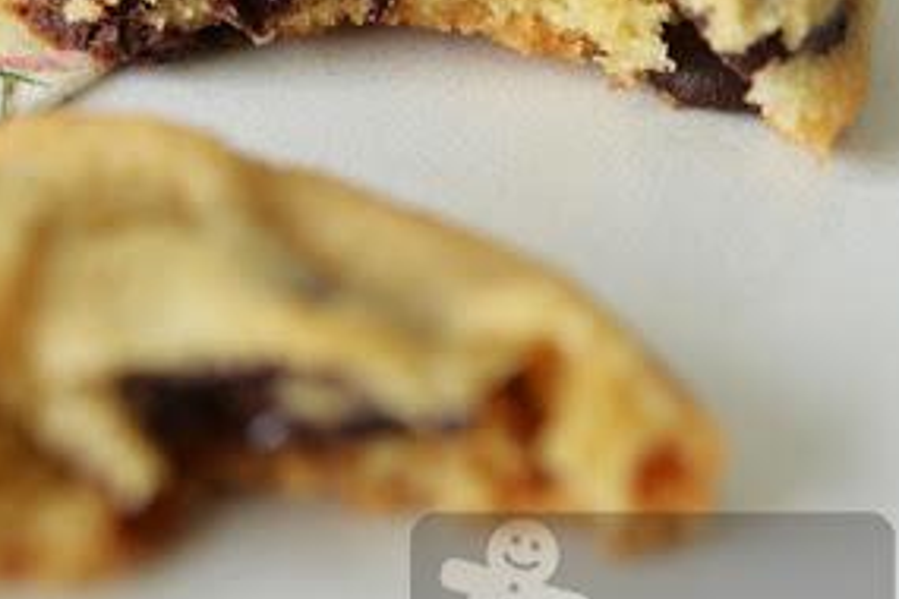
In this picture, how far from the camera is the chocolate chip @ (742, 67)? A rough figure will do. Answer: 28 centimeters.
